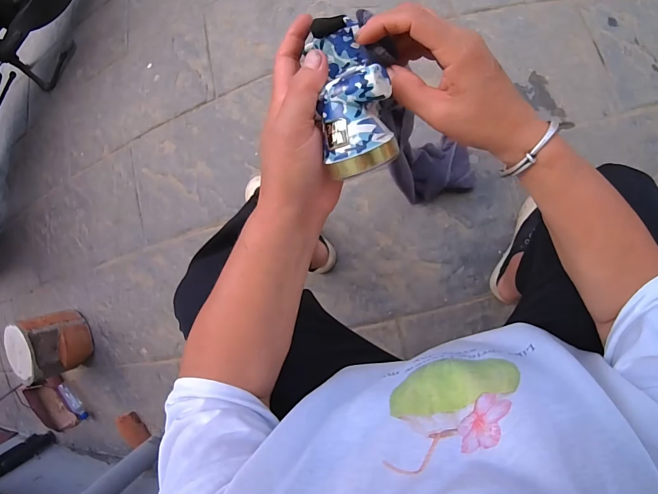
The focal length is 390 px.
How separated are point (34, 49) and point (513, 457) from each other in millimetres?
1818

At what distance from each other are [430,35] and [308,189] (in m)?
0.126

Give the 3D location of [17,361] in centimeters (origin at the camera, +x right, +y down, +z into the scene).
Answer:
(-86.8, 31.8, 79.4)

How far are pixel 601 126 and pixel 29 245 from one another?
1.747m

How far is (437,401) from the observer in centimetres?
27.7

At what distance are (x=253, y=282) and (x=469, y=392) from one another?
0.184m

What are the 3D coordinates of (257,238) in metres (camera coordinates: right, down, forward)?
(-0.051, -0.006, 0.274)

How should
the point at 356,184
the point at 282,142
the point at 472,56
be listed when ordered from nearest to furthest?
the point at 472,56
the point at 282,142
the point at 356,184

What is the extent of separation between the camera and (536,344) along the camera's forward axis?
1.043ft

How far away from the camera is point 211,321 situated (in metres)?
0.309

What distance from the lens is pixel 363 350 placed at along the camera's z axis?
51.4 cm

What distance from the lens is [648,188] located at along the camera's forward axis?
1.025ft

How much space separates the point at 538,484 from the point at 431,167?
61.1cm

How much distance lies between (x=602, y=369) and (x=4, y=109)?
6.426ft

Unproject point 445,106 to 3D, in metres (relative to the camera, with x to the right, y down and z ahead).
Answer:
(0.072, -0.088, 0.226)

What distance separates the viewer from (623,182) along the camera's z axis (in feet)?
1.061

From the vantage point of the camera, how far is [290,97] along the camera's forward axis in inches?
9.18

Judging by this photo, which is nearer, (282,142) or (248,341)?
(282,142)

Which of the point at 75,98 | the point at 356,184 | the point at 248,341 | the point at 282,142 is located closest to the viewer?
the point at 282,142

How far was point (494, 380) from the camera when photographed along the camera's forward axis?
0.885 feet

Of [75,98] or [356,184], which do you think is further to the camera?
[75,98]

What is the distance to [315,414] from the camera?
308 mm

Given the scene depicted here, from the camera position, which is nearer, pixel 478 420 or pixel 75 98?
pixel 478 420
